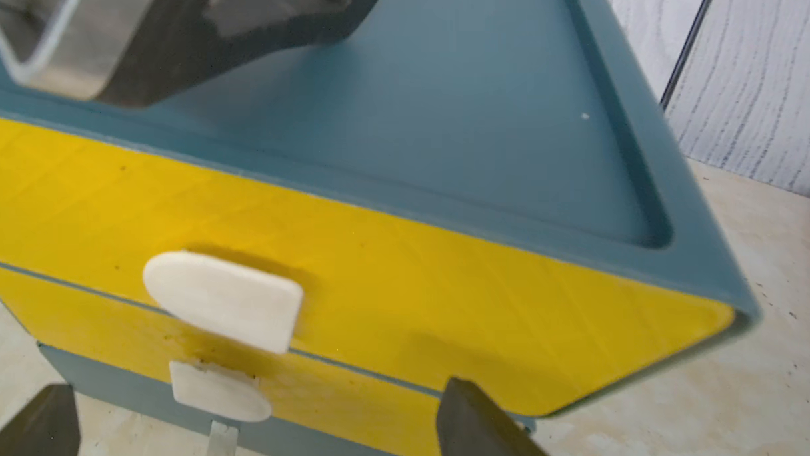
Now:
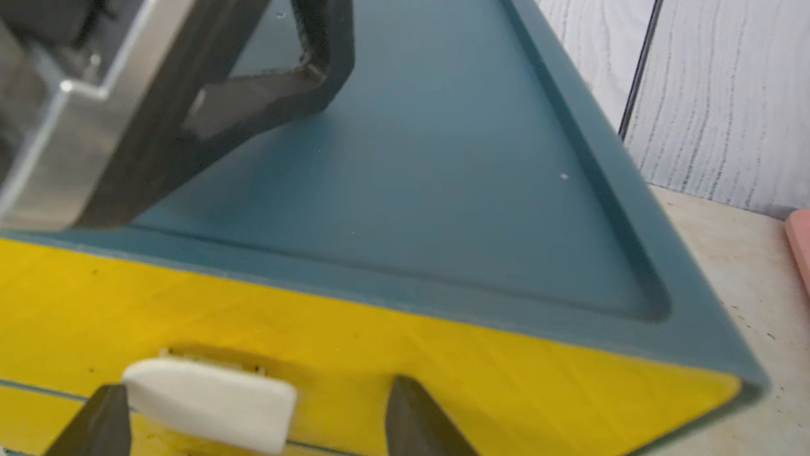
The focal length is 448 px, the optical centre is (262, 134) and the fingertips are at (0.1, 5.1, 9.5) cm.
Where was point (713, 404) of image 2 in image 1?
[703, 333]
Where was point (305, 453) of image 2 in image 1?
[308, 363]
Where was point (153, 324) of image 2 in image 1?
[174, 224]
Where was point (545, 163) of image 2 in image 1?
[567, 104]
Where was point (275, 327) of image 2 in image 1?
[287, 232]
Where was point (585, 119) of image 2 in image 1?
[615, 61]
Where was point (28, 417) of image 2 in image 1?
[58, 312]
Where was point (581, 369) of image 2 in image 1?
[575, 290]
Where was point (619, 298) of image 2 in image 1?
[623, 228]
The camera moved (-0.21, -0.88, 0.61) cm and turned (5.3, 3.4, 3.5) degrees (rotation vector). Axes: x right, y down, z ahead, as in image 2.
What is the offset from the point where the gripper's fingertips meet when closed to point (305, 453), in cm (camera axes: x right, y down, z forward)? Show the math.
In image 1: (308, 363)
Lens distortion: small, but non-square pixels can throw off triangulation
Depth ≈ 12.1 cm
Right of the camera ≈ 1.1 cm
Down from the camera ≈ 8.0 cm
Offset = (right, down, depth) − fingertips = (1.1, 8.0, 12.1) − (0.1, 5.1, 9.5) = (1.0, 2.9, 2.6) cm
Between the fingers? no
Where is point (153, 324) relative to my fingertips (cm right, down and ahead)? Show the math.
In image 1: (174, 224)
Lens distortion: small, but non-square pixels can throw off triangulation
Depth ≈ 9.4 cm
Right of the camera ≈ -2.3 cm
Down from the camera ≈ 3.7 cm
Offset = (right, down, depth) − fingertips = (-2.3, 3.7, 9.4) − (0.1, 5.1, 9.5) = (-2.4, -1.4, -0.1) cm
Between the fingers? maybe
